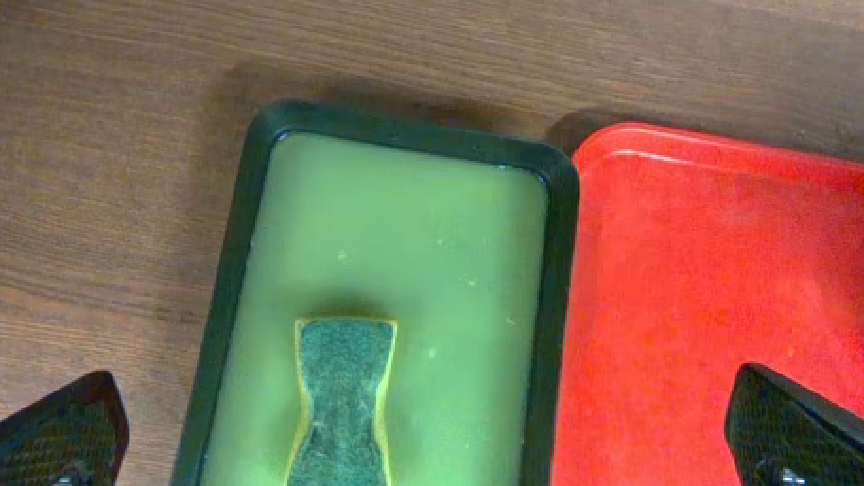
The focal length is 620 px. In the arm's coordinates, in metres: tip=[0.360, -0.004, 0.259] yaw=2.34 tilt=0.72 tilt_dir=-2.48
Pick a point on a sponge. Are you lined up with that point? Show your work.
Sponge: at (339, 473)
Where the gripper would land if lowered vertically: (386, 361)
Gap right in the image ≈ -0.023 m
Gap up in the image ≈ -0.056 m
Image right, in the arm's axes = (cos(yaw), sin(yaw)) = (cos(2.34), sin(2.34)) = (-0.696, 0.718)
Image up, in the arm's axes = (-sin(yaw), cos(yaw)) = (-0.718, -0.696)
Move = gap right * image right + gap up * image up = -0.023 * (-0.696, 0.718) + (-0.056) * (-0.718, -0.696) = (0.056, 0.022) m
Goal = tip + move = (0.360, -0.004) + (0.056, 0.022) = (0.416, 0.018) m
Distance to move = sqrt(0.056^2 + 0.022^2) = 0.060 m
Lined up (within 0.02 m)? 0.060 >= 0.02, so no
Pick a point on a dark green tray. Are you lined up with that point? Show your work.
Dark green tray: at (292, 116)
Where the gripper would land if lowered vertically: (386, 361)
Gap right in the image ≈ -0.058 m
Gap up in the image ≈ 0.138 m
Image right, in the arm's axes = (cos(yaw), sin(yaw)) = (cos(2.34), sin(2.34)) = (-0.696, 0.718)
Image up, in the arm's axes = (-sin(yaw), cos(yaw)) = (-0.718, -0.696)
Move = gap right * image right + gap up * image up = -0.058 * (-0.696, 0.718) + 0.138 * (-0.718, -0.696) = (-0.059, -0.138) m
Goal = tip + move = (0.360, -0.004) + (-0.059, -0.138) = (0.301, -0.142) m
Distance to move = sqrt((-0.059)^2 + (-0.138)^2) = 0.150 m
Lined up (within 0.02 m)? 0.150 >= 0.02, so no
